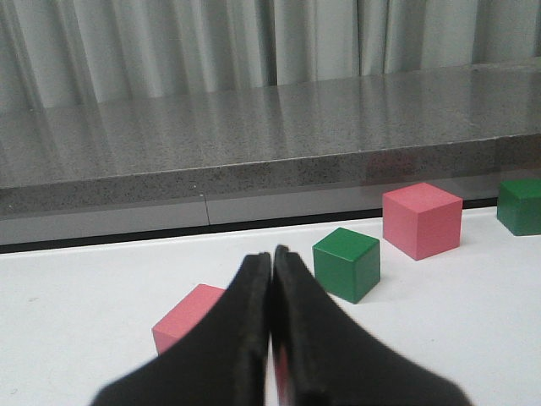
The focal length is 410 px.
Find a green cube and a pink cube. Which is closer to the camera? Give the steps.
Green cube: pixel (347, 265), depth ~ 39.4 cm
Pink cube: pixel (187, 318), depth ~ 32.3 cm
Compare the depths: 32.3 < 39.4
Closer to the camera: pink cube
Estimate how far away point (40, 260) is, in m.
0.55
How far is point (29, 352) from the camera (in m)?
0.39
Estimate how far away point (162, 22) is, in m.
1.10
